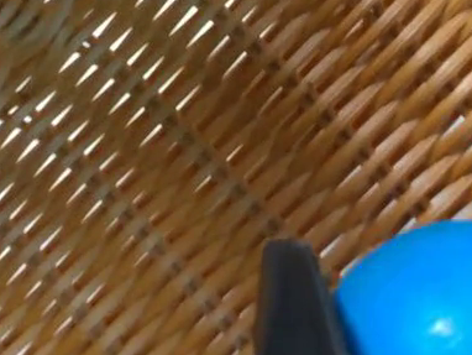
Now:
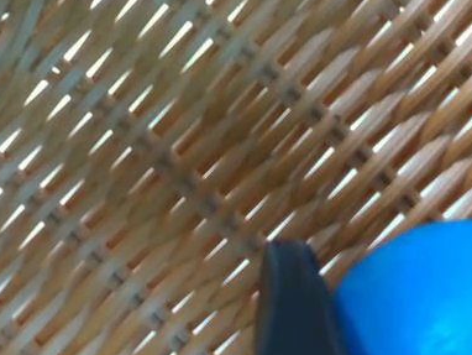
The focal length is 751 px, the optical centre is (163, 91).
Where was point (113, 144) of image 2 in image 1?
[129, 105]
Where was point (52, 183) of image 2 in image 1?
[78, 137]
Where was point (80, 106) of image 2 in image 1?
[104, 74]
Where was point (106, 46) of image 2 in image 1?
[128, 25]
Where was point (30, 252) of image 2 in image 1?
[58, 194]
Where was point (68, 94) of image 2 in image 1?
[95, 64]
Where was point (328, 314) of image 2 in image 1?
on the gripper
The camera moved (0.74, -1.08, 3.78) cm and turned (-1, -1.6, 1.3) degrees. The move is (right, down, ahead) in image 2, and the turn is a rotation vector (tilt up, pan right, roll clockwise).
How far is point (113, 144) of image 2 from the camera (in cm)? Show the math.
In image 1: (129, 105)
Lens distortion: small
With the camera's turn undone = (129, 105) rotated by (1, 1.6, -1.3) degrees = (150, 92)
Shift in y = 92 - 144 = -52 px
Pixels from centre = 92 - 91 = 1 px
Depth = (focal length × move down - pixels from centre × move ahead) / shift = (751 × (-1.08) - 1 × 3.78) / (-52) = (-811.08 - 3.78) / (-52) = -814.86 / (-52) = 15.7 cm
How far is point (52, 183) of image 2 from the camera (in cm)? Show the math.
In image 1: (78, 137)
Lens distortion: small
With the camera's turn undone = (78, 137) rotated by (1, 1.6, -1.3) degrees = (100, 125)
Shift in y = 125 - 183 = -58 px
Pixels from centre = 125 - 91 = 34 px
Depth = (focal length × move down - pixels from centre × move ahead) / shift = (751 × (-1.08) - 34 × 3.78) / (-58) = (-811.08 - 128.52) / (-58) = -939.6 / (-58) = 16.2 cm
